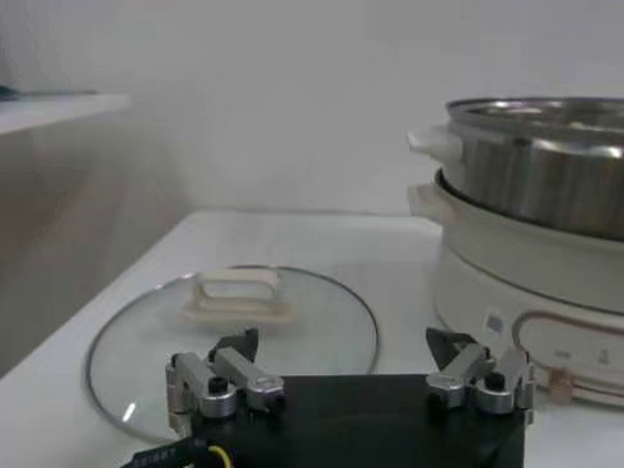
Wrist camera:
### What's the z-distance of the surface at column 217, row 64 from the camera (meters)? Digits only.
0.686

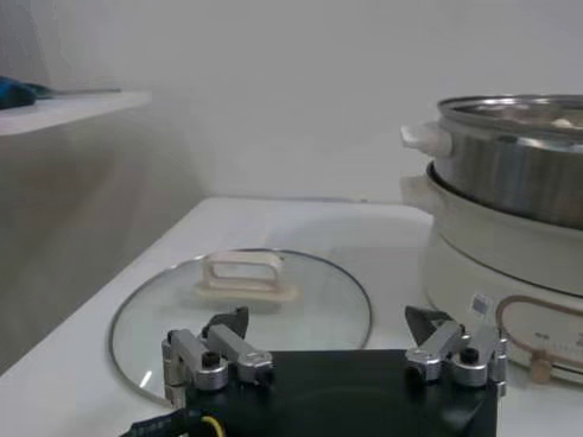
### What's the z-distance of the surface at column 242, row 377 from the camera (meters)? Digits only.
0.157

